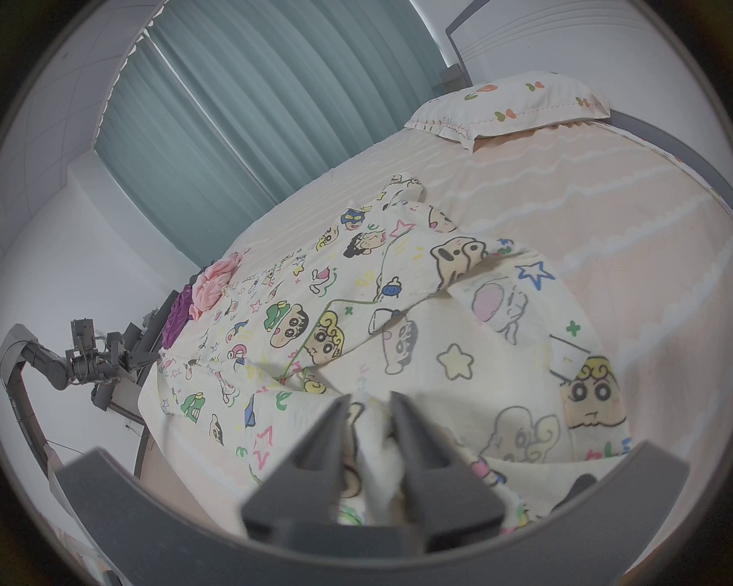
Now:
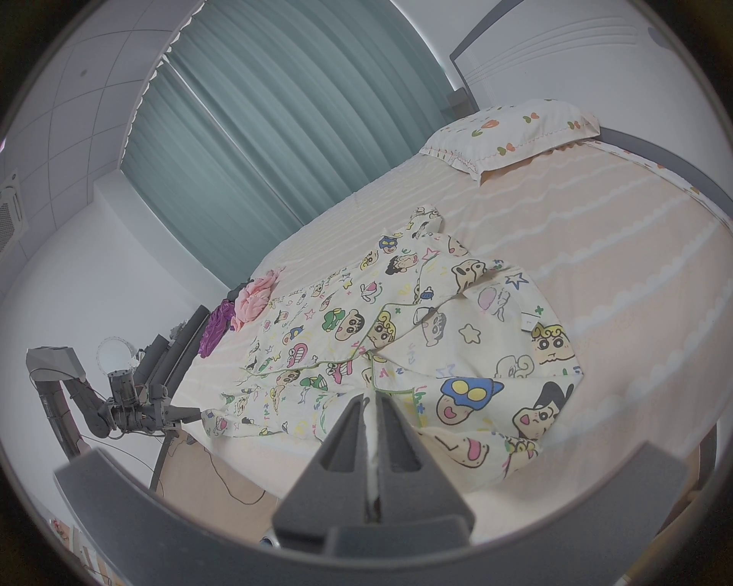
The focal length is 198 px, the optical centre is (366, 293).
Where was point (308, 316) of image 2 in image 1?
[254, 308]
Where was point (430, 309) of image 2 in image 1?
[394, 313]
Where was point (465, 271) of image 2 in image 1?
[452, 255]
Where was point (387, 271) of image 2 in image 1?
[346, 253]
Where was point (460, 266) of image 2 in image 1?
[444, 246]
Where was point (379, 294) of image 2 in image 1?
[331, 284]
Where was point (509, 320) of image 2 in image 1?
[527, 346]
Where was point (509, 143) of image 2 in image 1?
[508, 109]
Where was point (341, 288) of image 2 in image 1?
[291, 274]
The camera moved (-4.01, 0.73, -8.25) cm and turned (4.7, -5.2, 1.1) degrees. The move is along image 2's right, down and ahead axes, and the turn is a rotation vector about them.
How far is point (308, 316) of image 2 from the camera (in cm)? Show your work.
In image 1: (254, 308)
Lens distortion: too large to triangulate
Depth by eye: about 41.1 cm
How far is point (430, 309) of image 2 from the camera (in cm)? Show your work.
In image 1: (394, 313)
Lens distortion: small
Corrected for the turn = (394, 313) rotated by (-4.7, 5.2, -1.1) degrees = (414, 329)
Shift in y = 329 - 309 = 20 px
Pixels from centre = 329 - 293 = 36 px
Depth = (focal length * move down - pixels from centre * move ahead) / shift = (198 * 0.73 - 36 * (-8.25)) / 20 = (144.54 - (-297)) / 20 = 441.54 / 20 = 22.1 cm
